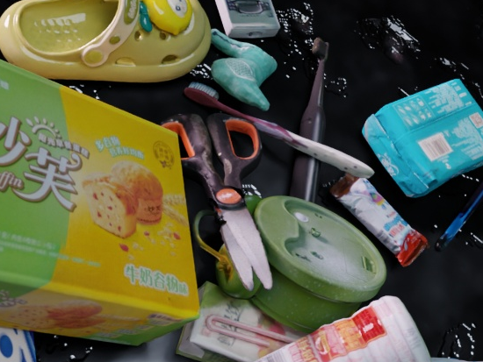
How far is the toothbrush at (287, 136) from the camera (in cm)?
72.9
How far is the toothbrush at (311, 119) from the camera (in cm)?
76.3
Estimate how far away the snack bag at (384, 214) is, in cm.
74.2
